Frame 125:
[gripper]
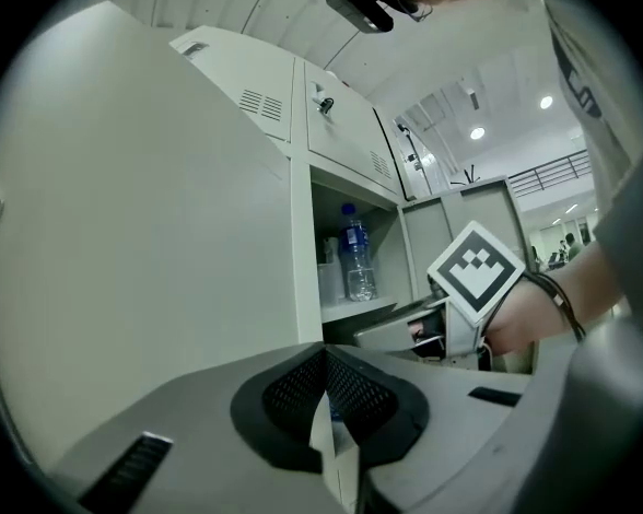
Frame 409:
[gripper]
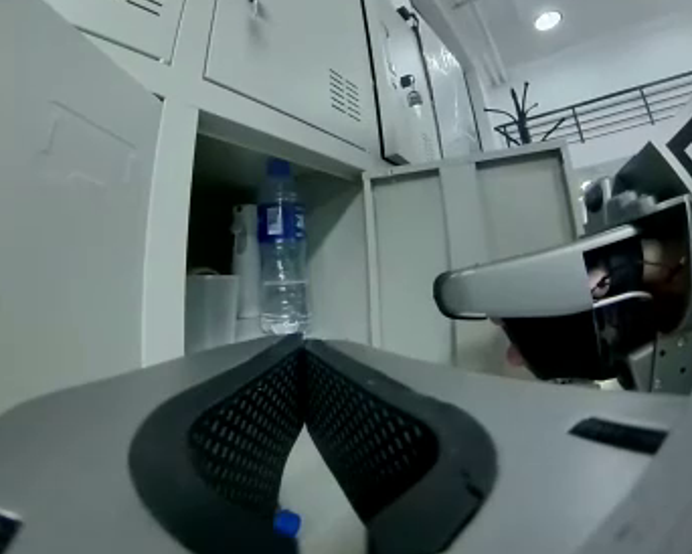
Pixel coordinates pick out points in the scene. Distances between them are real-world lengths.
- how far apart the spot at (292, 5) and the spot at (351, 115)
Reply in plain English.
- Somewhere around 17 centimetres.
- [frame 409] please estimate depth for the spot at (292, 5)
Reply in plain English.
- Roughly 28 centimetres.
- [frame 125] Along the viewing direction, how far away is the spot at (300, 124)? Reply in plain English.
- Roughly 24 centimetres from the viewpoint.
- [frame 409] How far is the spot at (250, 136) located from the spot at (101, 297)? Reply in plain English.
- 19 centimetres or so.
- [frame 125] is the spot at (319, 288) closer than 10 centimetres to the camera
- no
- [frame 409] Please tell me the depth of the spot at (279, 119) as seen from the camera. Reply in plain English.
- I'd estimate 27 centimetres.
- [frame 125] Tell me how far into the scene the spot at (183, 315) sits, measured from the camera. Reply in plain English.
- 7 centimetres from the camera.
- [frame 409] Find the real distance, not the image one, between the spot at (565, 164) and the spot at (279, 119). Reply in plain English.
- About 34 centimetres apart.
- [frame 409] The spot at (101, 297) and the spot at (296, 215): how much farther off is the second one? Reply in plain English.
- Roughly 24 centimetres farther from the camera.
